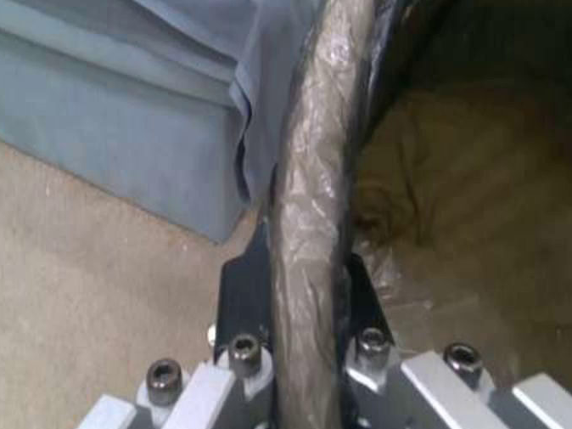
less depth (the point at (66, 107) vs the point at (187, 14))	the point at (187, 14)
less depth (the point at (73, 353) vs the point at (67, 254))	the point at (73, 353)
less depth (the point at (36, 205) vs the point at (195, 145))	the point at (195, 145)
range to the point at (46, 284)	51.8 cm
